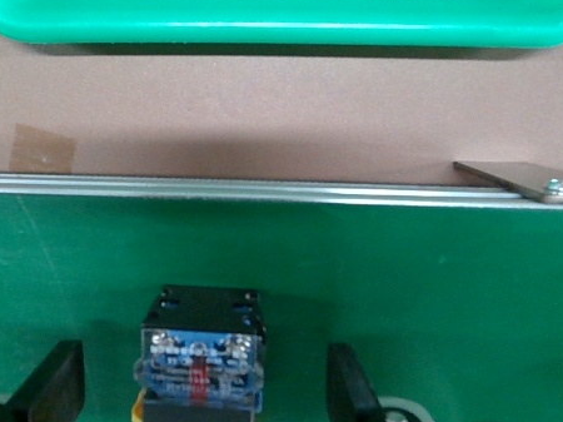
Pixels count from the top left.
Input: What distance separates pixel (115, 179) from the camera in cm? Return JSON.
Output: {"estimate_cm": 16.3}
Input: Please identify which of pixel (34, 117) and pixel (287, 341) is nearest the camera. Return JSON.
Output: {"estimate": "pixel (287, 341)"}
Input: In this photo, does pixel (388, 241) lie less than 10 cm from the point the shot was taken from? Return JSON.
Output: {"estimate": false}
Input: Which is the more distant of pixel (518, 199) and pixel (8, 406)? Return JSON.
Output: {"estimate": "pixel (518, 199)"}
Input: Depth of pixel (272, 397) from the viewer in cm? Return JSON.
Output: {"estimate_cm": 16.9}
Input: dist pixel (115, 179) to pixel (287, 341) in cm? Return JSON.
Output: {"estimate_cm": 8.0}
